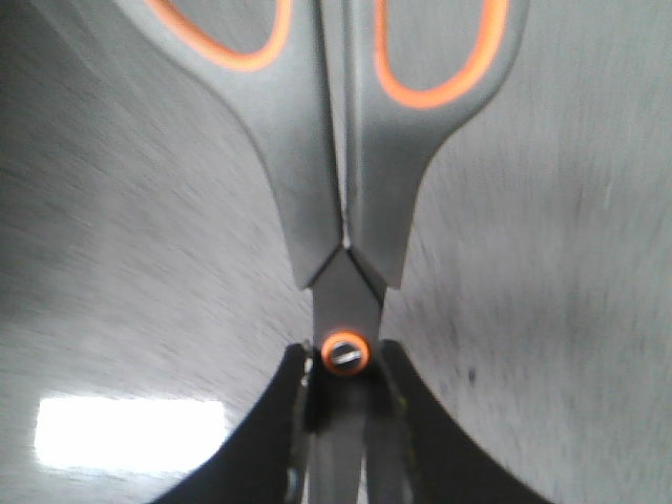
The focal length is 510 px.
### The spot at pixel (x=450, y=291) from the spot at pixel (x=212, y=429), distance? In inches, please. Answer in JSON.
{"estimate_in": 6.4}

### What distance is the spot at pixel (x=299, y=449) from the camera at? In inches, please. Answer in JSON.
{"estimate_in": 3.0}

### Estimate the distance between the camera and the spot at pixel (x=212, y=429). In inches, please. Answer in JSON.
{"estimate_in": 11.6}

